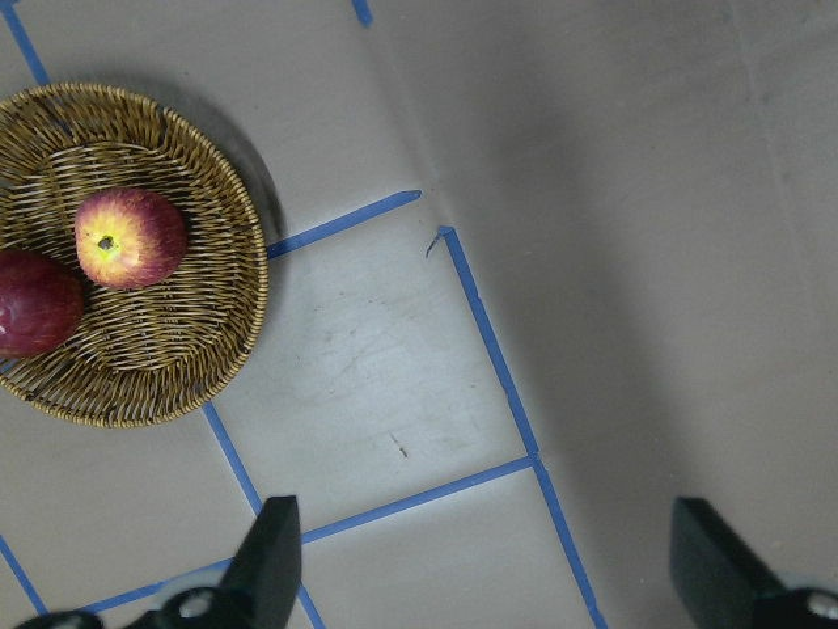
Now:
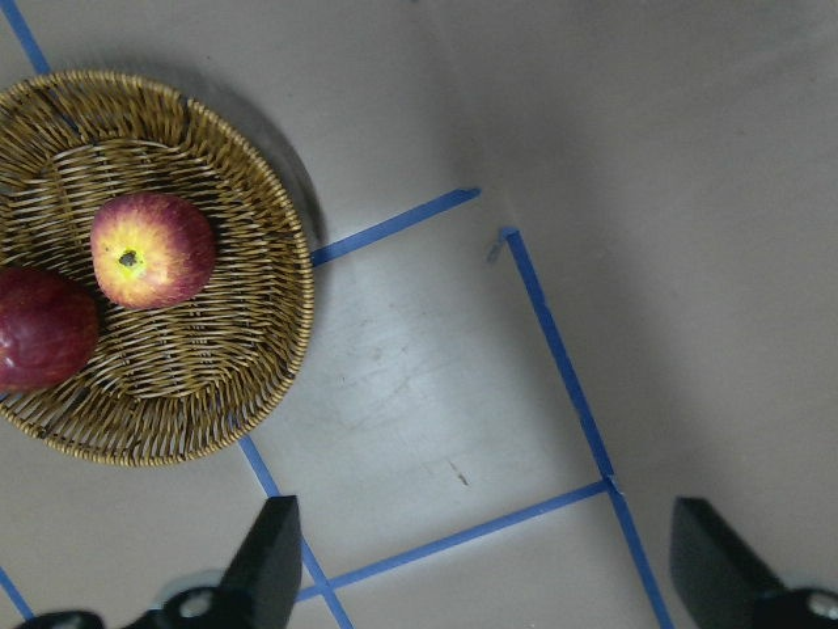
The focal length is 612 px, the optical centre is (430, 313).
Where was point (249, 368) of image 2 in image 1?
[214, 346]
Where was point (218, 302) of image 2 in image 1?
[188, 286]
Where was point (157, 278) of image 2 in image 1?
[130, 260]
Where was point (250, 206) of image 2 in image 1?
[218, 202]
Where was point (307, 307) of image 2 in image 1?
[261, 290]
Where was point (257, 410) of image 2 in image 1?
[217, 381]
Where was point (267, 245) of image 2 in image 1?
[232, 237]
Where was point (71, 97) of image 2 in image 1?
[65, 105]
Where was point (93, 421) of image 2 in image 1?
[76, 388]
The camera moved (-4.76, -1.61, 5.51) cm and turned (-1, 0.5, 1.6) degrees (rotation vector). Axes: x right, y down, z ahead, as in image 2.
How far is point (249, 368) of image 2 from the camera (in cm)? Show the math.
In image 1: (214, 346)
Lens distortion: small
With the camera's turn undone = (214, 346) rotated by (1, -0.5, -1.6) degrees = (209, 341)
Parallax in x = 209 − 249 = -40 px
Pixels from centre = 209 − 430 = -221 px
Depth = (focal length × move right − pixels from centre × move ahead) ÷ parallax = (612 × (-4.76) − (-221) × 5.51) ÷ (-40) = (-2913.12 − (-1217.71)) ÷ (-40) = -1695.41 ÷ (-40) = 42.4 cm
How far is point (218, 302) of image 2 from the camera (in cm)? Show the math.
In image 1: (188, 286)
Lens distortion: small
With the camera's turn undone = (188, 286) rotated by (1, -0.5, -1.6) degrees = (181, 282)
Parallax in x = 181 − 218 = -37 px
Pixels from centre = 181 − 430 = -249 px
Depth = (focal length × move right − pixels from centre × move ahead) ÷ parallax = (612 × (-4.76) − (-249) × 5.51) ÷ (-37) = (-2913.12 − (-1371.99)) ÷ (-37) = -1541.13 ÷ (-37) = 41.7 cm
